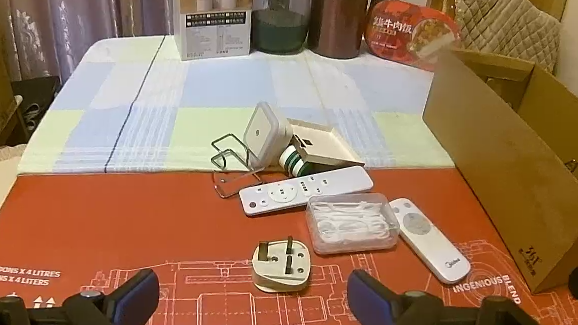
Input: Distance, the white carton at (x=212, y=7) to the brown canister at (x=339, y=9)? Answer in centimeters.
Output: 23.5 cm
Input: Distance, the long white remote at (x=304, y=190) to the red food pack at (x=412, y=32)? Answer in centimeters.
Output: 49.2 cm
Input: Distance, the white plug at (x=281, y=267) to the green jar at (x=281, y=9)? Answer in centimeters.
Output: 50.7 cm
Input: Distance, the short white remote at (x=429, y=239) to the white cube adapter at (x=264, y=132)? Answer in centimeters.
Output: 21.3 cm
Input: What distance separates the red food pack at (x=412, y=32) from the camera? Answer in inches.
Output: 26.3 in
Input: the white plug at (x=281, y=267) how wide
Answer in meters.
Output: 0.051 m
